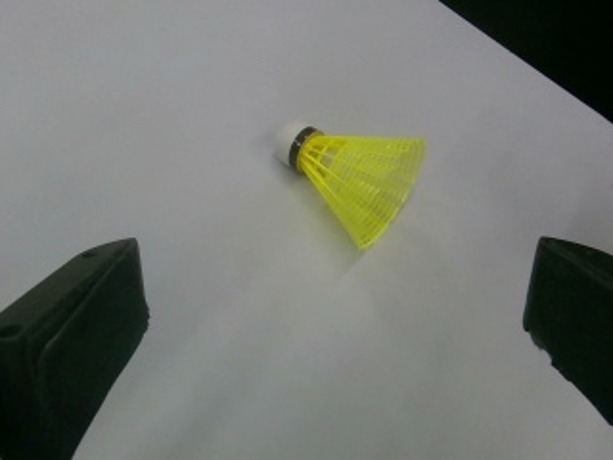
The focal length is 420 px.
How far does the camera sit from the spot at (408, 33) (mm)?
It's about 371 mm away.
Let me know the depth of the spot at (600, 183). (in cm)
About 33.7 cm.
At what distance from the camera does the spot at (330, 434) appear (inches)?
Approximately 7.1 in.
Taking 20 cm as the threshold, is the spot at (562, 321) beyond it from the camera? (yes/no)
no
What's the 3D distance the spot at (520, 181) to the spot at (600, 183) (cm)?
Around 8.2 cm, point to point.
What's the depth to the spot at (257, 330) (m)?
Approximately 0.195 m.
